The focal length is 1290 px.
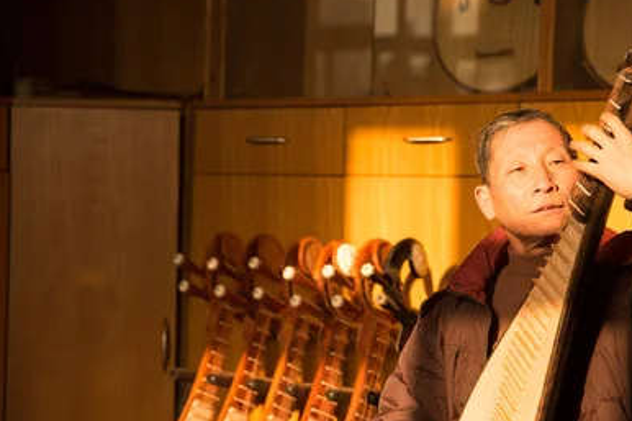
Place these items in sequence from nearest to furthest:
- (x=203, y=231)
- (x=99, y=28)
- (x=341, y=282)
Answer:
(x=341, y=282), (x=203, y=231), (x=99, y=28)

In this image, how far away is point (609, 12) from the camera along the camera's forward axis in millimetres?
2902

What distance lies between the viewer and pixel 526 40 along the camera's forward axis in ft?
10.0

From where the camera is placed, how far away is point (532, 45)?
3041mm

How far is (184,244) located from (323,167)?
53cm

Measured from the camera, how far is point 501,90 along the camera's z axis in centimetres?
306

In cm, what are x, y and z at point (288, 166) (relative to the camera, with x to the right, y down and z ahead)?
(-7, -11, 333)

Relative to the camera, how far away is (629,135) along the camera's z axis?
170 cm

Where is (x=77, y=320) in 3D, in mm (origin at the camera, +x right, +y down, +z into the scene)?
(-652, 301, 3556)

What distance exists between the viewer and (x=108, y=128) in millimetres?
3566

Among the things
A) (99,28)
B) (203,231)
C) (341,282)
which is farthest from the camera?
(99,28)

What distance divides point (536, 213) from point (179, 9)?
2434 mm

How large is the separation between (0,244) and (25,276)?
0.11 meters

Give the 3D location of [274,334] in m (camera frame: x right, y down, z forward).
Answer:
(-0.11, 0.31, 3.25)

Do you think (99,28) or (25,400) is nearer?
(25,400)

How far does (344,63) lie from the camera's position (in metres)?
3.37

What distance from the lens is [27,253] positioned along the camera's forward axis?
3582 millimetres

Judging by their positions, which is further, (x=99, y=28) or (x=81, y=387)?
(x=99, y=28)

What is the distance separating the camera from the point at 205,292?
10.5 feet

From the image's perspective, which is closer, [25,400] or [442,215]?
[442,215]

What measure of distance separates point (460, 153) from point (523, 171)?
3.05 ft

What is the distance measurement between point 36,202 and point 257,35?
76 centimetres

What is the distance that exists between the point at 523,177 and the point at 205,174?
1561 mm
